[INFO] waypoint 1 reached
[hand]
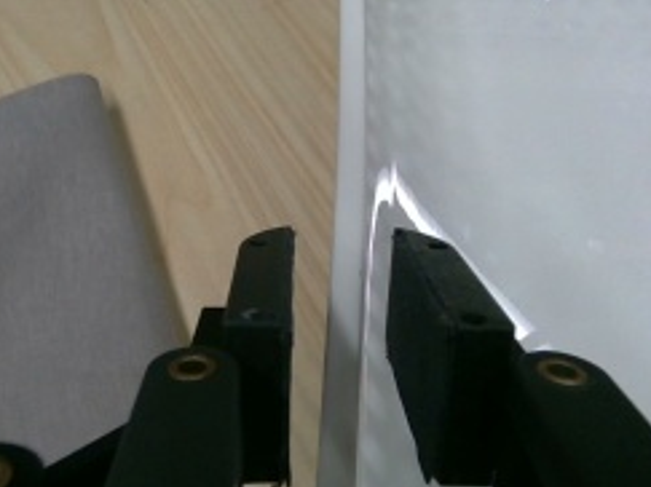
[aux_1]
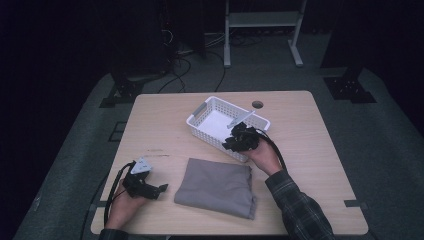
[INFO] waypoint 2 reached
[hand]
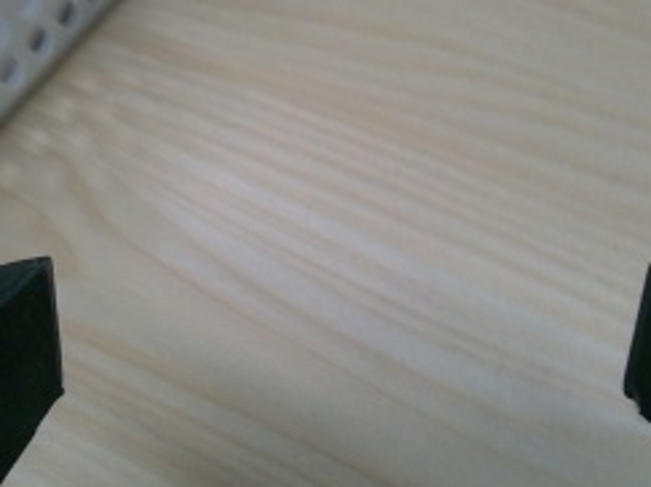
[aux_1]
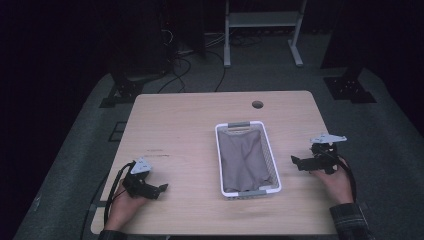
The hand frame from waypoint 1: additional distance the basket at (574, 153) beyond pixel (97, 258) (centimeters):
3.8
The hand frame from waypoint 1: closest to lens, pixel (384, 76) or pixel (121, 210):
pixel (121, 210)
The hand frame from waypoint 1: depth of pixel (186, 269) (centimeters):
18.4
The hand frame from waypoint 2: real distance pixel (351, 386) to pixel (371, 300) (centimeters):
2.4
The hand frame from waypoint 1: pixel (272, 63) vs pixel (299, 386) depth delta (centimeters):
4.8
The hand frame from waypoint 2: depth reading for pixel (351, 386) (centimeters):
14.4
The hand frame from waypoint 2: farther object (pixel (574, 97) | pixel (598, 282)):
pixel (574, 97)
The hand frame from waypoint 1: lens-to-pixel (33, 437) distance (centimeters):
14.4
